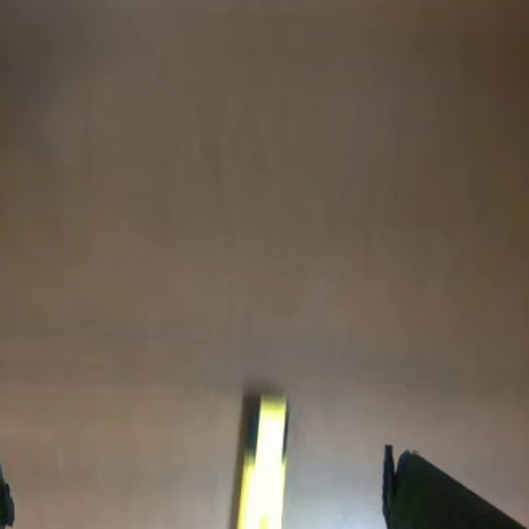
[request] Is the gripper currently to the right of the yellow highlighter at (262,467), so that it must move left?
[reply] no
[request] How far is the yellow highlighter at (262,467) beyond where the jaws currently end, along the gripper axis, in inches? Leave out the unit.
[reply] 6.4
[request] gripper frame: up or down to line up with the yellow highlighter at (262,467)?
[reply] down
